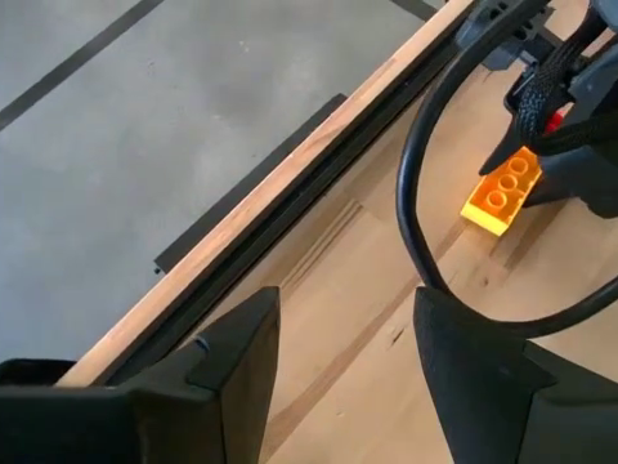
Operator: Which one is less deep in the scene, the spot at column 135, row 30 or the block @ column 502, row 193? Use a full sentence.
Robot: Depth-wise, of the spot at column 135, row 30 and the block @ column 502, row 193, the nearer is the block @ column 502, row 193.
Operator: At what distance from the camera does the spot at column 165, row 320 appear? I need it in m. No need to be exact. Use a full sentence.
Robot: Relative to the camera, the spot at column 165, row 320 sits at a depth of 0.28 metres.
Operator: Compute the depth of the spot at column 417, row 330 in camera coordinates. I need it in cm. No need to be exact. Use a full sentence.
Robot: The spot at column 417, row 330 appears at a camera distance of 10 centimetres.
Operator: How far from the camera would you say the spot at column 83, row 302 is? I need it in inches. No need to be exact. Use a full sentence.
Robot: The range from the camera to the spot at column 83, row 302 is 48 inches.
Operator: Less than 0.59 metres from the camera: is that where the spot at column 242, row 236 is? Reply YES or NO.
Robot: YES
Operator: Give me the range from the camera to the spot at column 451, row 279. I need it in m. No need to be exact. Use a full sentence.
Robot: The range from the camera to the spot at column 451, row 279 is 0.28 metres.
